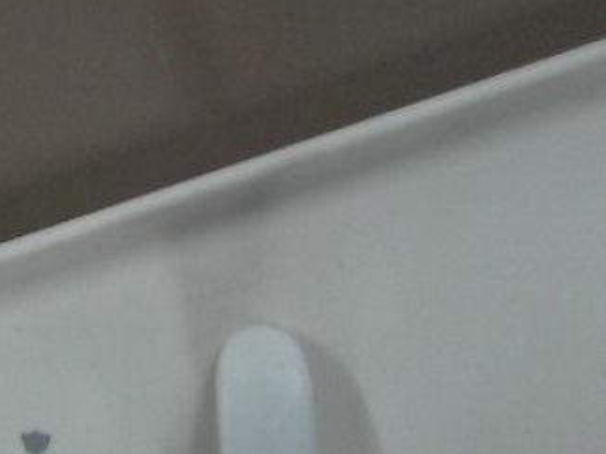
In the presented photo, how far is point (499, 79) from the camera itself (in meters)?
0.159

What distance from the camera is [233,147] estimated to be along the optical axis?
0.534 ft

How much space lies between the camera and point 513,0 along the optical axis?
0.165 metres

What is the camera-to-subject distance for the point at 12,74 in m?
0.156

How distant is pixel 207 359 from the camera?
0.547 feet

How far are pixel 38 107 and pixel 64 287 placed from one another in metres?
0.034

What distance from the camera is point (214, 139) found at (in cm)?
16.2

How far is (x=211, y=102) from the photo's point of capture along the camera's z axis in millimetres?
161

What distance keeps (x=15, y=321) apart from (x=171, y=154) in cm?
4.3

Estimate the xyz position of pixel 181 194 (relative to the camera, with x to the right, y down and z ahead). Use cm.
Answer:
(-2.2, -0.6, 15.6)

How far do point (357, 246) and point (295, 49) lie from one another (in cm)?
3.9

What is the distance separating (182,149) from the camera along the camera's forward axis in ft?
0.531

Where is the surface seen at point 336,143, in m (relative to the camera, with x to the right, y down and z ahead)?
(0.006, -0.015, 0.159)

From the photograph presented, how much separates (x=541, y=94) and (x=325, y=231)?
4.7 cm

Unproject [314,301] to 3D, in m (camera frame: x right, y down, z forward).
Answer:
(0.002, 0.014, 0.168)

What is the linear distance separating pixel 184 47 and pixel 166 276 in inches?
1.69

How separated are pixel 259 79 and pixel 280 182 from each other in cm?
2.0

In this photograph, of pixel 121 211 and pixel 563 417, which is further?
pixel 563 417

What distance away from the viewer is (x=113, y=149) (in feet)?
0.525
